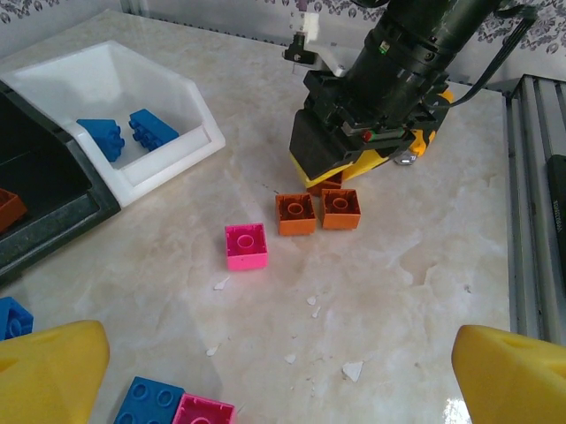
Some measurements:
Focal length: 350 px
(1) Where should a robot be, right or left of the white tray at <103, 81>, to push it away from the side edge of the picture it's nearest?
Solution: Left
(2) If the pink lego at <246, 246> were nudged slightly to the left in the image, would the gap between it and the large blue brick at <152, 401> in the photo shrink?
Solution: Yes
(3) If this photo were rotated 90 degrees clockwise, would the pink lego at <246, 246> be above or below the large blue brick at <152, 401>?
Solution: Below
